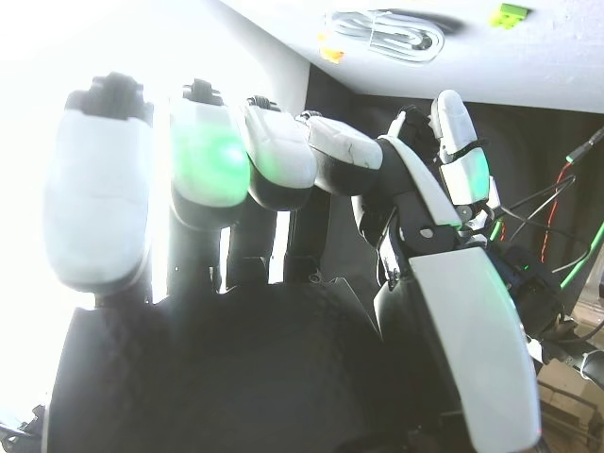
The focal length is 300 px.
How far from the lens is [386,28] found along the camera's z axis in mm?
391

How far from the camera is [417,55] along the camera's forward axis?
1.376 ft
